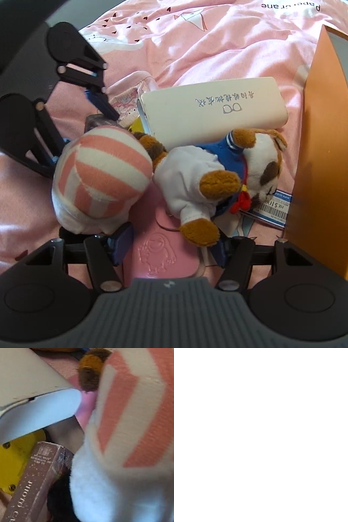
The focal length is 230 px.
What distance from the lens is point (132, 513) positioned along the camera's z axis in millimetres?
90

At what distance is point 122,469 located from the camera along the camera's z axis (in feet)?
0.268

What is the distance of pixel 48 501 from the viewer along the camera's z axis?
120 millimetres

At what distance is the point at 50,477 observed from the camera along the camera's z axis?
0.122 m

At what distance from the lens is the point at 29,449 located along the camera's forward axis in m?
0.143

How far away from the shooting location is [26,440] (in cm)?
14.4
